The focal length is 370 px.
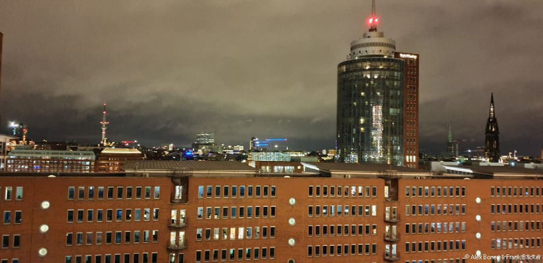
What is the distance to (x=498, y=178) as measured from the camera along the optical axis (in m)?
72.3

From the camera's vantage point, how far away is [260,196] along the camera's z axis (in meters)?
56.8

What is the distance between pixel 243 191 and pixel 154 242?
14.6 m

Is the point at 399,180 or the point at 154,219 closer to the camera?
the point at 154,219

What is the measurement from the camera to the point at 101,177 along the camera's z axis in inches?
2028

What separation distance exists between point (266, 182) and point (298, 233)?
31.7 feet

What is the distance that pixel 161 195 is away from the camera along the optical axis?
52781 millimetres

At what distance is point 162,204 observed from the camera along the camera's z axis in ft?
173

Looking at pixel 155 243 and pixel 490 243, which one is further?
pixel 490 243

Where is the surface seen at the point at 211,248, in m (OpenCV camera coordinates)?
(-8.90, 17.35, 54.72)

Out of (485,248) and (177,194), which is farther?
(485,248)

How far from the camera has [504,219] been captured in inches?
2613

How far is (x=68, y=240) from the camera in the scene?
48.8 m

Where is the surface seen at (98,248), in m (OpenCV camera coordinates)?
(-23.36, 15.77, 49.72)

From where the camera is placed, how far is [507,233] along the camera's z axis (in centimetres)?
6644

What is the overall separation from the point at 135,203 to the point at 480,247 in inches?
2321

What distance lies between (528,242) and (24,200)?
271 feet

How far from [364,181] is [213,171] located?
24.7 m

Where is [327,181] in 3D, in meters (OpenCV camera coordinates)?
(9.05, 8.04, 59.56)

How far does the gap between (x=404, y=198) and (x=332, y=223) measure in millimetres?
13294

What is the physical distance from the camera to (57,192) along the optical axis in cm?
4856
